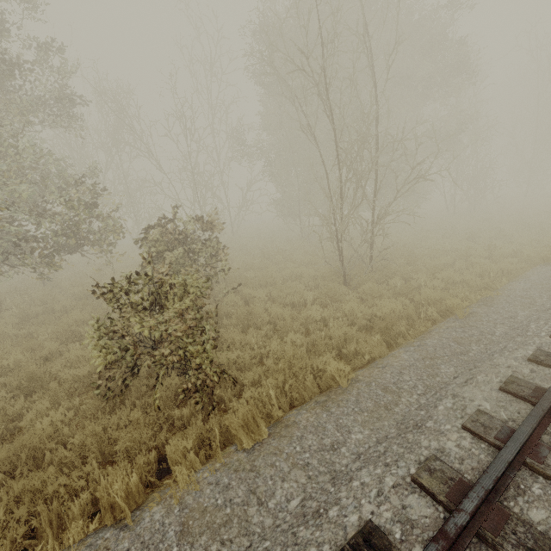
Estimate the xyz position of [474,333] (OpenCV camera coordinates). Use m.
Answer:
(3.82, 1.11, 5.28)

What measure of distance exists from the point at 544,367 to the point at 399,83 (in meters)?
17.7

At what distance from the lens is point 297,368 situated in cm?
477

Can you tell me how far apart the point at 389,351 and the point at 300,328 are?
218 centimetres

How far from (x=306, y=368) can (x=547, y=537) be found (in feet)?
10.5

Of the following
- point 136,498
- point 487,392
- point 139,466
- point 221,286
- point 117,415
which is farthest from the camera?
point 221,286

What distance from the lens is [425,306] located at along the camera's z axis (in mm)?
7168

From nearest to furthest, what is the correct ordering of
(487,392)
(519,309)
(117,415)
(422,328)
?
1. (487,392)
2. (117,415)
3. (422,328)
4. (519,309)

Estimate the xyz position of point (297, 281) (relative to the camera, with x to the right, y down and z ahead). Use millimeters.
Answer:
(798, 203, 10016)

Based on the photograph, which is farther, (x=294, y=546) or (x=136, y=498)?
(x=136, y=498)

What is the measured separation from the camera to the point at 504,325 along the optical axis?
17.9ft

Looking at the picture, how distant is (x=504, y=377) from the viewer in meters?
3.89

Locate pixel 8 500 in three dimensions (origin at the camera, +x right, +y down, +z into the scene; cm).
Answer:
(-304, 256, 313)

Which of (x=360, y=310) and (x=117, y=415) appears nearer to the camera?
(x=117, y=415)

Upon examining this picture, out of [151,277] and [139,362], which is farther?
[139,362]

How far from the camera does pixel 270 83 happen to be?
623 inches

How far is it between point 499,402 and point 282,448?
9.15 feet

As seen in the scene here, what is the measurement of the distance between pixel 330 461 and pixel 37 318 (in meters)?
10.3

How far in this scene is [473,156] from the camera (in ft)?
60.7

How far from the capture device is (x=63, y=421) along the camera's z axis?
452 centimetres

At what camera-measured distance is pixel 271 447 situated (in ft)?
11.2

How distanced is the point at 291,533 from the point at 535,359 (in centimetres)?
421

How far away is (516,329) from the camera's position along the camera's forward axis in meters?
5.20
